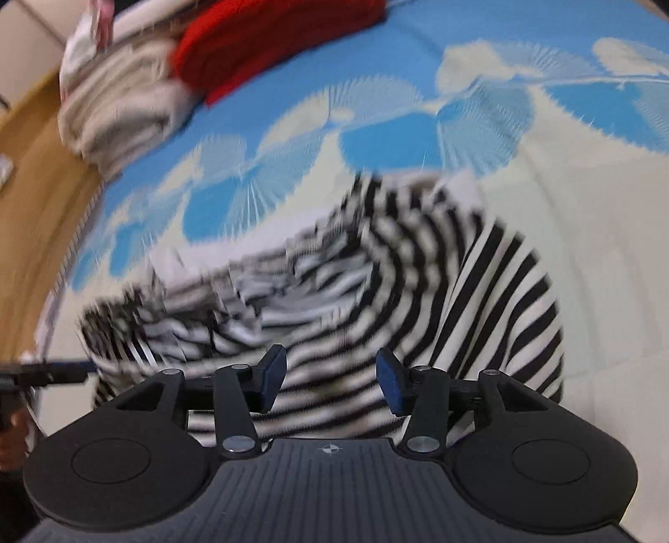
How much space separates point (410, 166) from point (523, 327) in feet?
0.65

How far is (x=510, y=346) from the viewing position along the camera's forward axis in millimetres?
181

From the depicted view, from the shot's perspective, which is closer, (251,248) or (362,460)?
(362,460)

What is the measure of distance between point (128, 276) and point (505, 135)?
2.046ft

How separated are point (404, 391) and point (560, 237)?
0.20 m

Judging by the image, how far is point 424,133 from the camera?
1.038ft

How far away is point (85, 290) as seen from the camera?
2.007ft

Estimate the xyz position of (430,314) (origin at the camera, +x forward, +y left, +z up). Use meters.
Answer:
(0.214, -0.070, -0.025)

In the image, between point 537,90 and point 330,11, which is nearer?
point 537,90

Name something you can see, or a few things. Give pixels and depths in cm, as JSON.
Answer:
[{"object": "red garment", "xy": [271, 42], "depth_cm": 60.5}]

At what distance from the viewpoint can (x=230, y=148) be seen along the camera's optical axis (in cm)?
52.1

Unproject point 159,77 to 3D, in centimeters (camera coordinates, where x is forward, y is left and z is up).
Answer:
(66.7, 51.0, 59.4)

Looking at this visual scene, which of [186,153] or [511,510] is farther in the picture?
[186,153]

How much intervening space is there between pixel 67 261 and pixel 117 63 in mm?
669

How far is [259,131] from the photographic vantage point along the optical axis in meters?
0.50

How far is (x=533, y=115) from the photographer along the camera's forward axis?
25.6cm

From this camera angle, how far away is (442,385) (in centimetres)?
8.3

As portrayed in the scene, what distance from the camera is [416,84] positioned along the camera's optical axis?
0.37 metres
